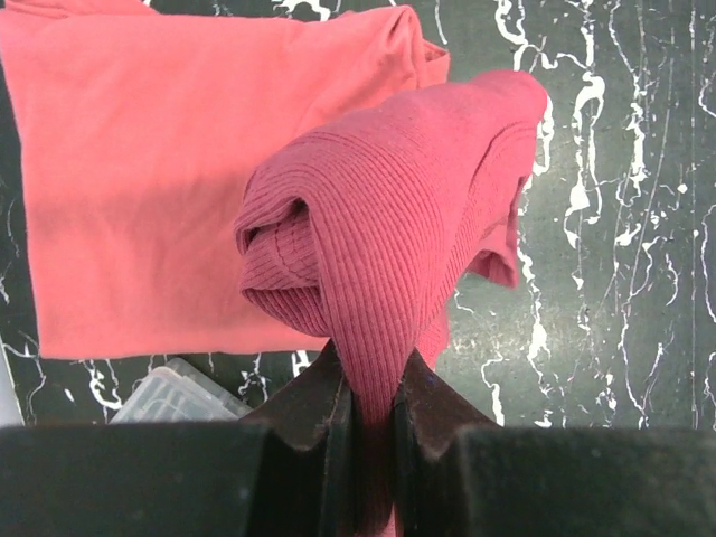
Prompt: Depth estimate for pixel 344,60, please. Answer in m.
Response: 0.294 m, roughly.

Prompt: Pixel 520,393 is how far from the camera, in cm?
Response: The depth is 36.6 cm.

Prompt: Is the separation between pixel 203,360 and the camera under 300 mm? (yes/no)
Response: no

